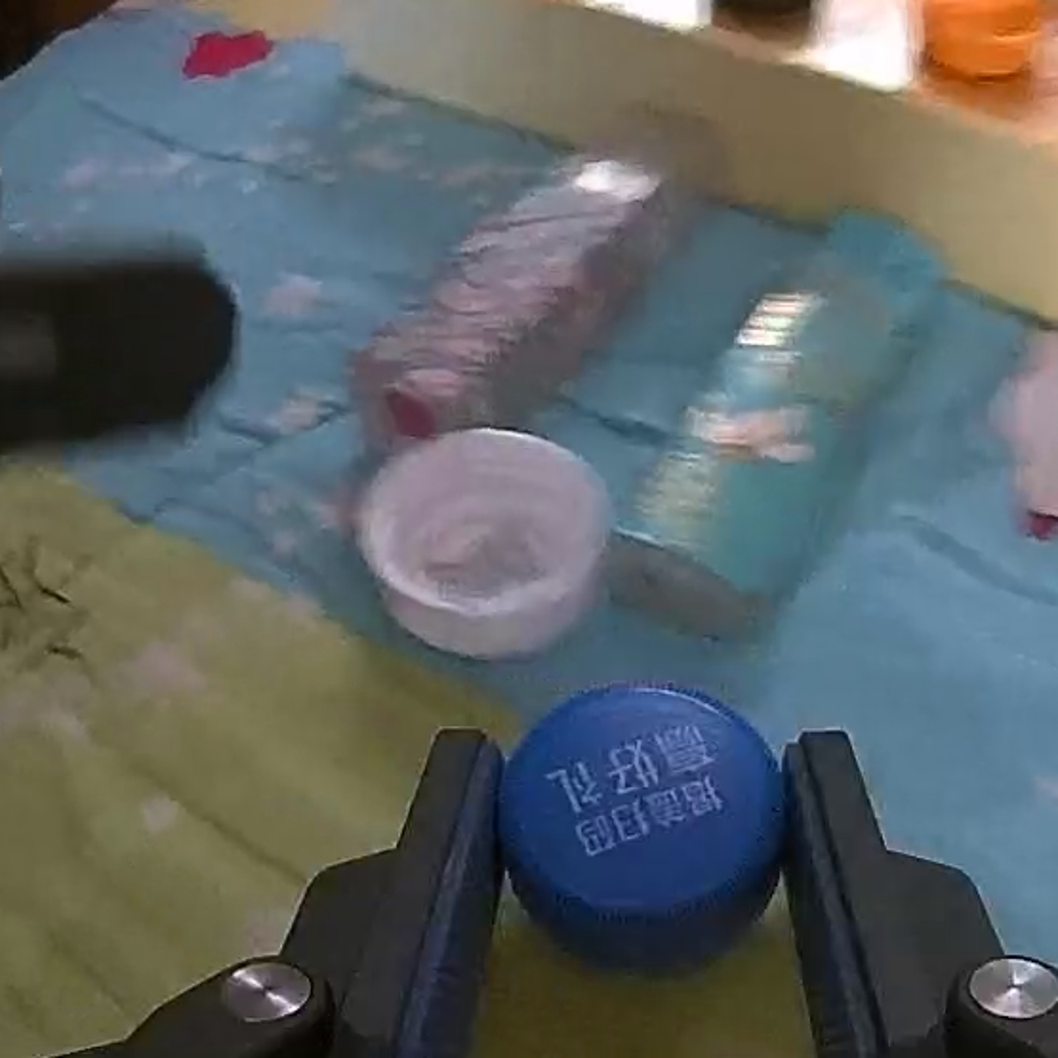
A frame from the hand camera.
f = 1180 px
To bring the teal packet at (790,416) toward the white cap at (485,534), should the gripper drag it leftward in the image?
yes

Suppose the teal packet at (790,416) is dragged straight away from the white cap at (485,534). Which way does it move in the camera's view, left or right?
right

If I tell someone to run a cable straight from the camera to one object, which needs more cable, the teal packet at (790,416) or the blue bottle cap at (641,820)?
the teal packet

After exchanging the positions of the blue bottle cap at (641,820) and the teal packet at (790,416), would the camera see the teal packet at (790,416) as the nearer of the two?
yes

